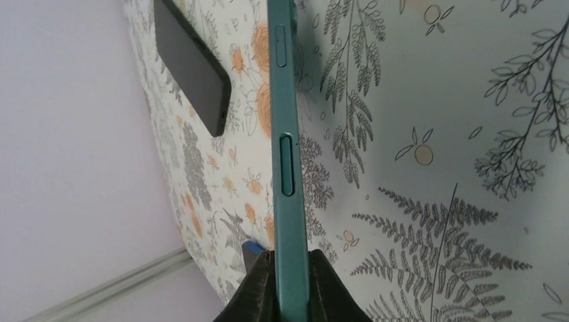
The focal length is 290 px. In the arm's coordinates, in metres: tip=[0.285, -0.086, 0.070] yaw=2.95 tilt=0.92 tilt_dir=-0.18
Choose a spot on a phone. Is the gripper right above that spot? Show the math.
Phone: at (291, 248)
Going straight down, the gripper lands at: (406, 196)
Error right in the image ~ 0.012 m (measured parallel to the ground, though from here the point appears left of the landing spot)
Error up in the image ~ 0.022 m (measured parallel to the ground, though from here the point appears below the landing spot)
Image right, in the arm's axes = (cos(yaw), sin(yaw)) = (cos(2.95), sin(2.95)) = (-0.982, 0.190)
Image up, in the arm's axes = (-sin(yaw), cos(yaw)) = (-0.190, -0.982)
Move = error right * image right + error up * image up = 0.012 * (-0.982, 0.190) + 0.022 * (-0.190, -0.982) = (-0.016, -0.019) m
New position = tip + move = (0.285, -0.086) + (-0.016, -0.019) = (0.269, -0.105) m
Length of the move = sqrt((-0.016)**2 + (-0.019)**2) = 0.025 m
Lined up (within 0.02 m)? 0.025 >= 0.02, so no
